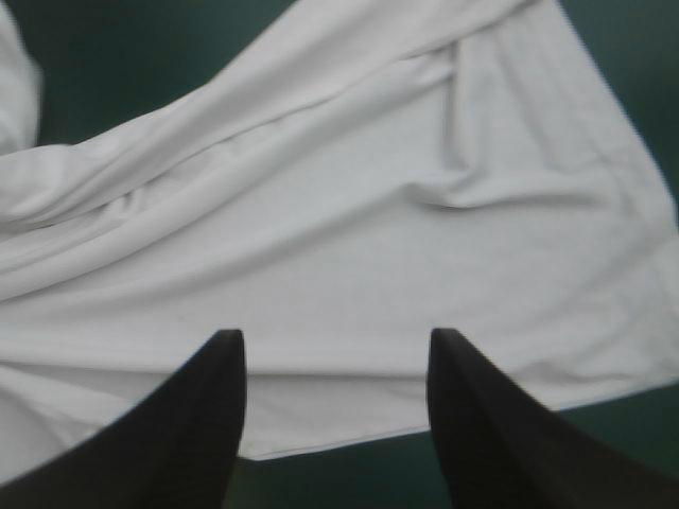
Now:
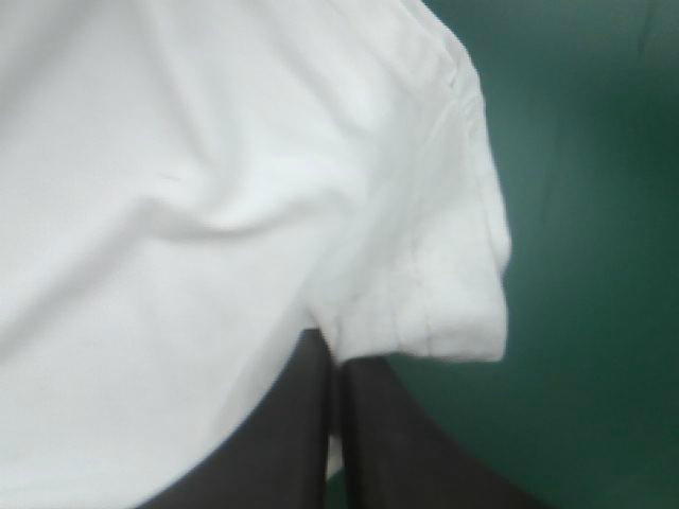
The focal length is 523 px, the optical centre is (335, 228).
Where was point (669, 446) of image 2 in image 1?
out of view
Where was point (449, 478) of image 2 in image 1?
on the gripper
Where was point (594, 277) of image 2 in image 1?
out of view
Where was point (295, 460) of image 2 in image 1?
on the gripper
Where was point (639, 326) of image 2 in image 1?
out of view
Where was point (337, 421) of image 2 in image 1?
on the gripper
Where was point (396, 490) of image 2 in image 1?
on the gripper
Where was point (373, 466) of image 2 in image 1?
on the gripper
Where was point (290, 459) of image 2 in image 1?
on the gripper
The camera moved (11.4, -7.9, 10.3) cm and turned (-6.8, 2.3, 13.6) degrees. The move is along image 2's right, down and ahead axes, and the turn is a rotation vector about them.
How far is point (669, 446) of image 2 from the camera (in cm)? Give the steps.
Same point in image 1: out of view, so can't triangulate
Estimated depth ≈ 24.1 cm
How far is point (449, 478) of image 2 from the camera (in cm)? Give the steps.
Same point in image 1: it moves with the camera, so can't triangulate
Estimated depth ≈ 6.4 cm
